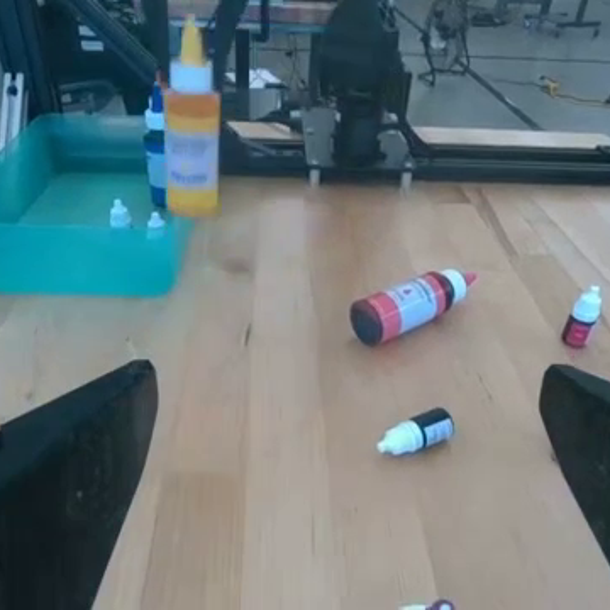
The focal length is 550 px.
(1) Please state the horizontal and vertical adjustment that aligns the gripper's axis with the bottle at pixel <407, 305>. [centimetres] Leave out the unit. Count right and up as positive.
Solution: (6.8, -8.9)
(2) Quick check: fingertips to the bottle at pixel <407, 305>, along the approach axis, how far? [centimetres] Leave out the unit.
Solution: 27.9
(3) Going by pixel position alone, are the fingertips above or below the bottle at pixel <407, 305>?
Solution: below
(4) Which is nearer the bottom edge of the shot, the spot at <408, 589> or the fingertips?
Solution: the spot at <408, 589>
